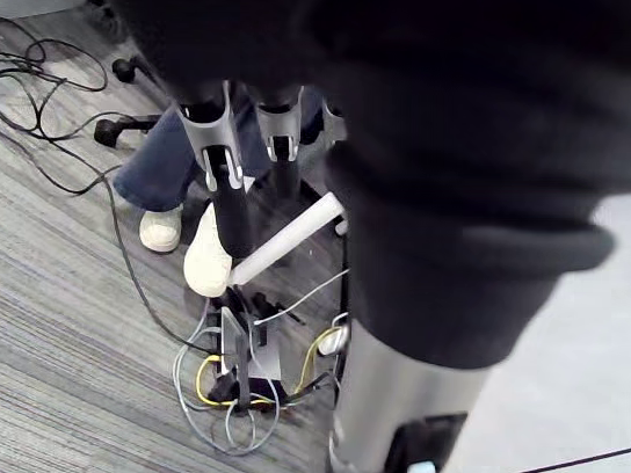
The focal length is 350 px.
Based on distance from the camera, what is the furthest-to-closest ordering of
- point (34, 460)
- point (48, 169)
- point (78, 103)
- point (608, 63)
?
point (78, 103) → point (48, 169) → point (34, 460) → point (608, 63)

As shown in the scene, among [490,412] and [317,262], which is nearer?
[490,412]

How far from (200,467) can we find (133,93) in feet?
3.46

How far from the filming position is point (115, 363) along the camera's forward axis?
656 millimetres

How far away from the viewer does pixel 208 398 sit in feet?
2.39

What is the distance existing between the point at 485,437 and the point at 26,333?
82.7 centimetres

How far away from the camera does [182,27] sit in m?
0.06

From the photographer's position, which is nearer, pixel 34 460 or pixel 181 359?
pixel 34 460

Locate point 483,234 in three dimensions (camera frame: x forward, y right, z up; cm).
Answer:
(4.8, 2.3, 0.0)

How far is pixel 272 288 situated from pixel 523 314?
1.03 meters

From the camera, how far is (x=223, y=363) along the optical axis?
30.46 inches

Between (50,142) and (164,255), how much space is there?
360 mm

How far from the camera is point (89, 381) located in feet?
2.00

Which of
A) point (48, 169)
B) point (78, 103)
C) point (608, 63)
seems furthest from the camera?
point (78, 103)

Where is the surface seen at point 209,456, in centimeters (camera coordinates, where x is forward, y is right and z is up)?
(68.0, -20.5, -42.6)

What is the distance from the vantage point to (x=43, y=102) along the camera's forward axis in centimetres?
85.7

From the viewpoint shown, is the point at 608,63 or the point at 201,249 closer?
the point at 608,63

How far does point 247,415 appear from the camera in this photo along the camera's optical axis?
77.1 centimetres

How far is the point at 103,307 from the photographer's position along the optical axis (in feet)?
2.28

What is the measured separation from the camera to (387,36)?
4.5 cm

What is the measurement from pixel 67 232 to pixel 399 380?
0.85m

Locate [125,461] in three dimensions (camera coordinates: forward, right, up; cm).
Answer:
(58.3, -31.3, -37.3)

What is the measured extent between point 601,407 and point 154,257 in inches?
36.24
